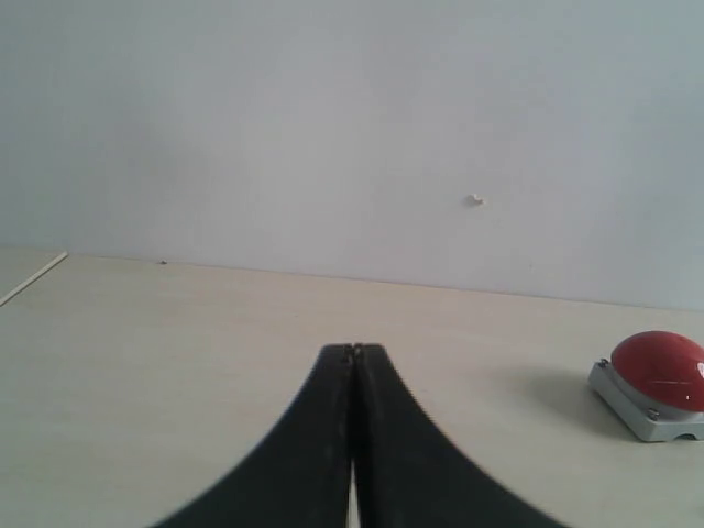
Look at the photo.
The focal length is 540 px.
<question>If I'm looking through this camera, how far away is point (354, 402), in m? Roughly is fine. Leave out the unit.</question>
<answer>0.09</answer>
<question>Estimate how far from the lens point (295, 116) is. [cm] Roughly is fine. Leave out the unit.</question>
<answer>61</answer>
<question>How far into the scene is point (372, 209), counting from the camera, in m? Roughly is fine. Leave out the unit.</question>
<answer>0.66</answer>
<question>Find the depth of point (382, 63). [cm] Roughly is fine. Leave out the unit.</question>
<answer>58</answer>
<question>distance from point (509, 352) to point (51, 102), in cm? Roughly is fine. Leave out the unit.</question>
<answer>57</answer>
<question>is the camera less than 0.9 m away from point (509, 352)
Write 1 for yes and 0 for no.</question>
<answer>1</answer>
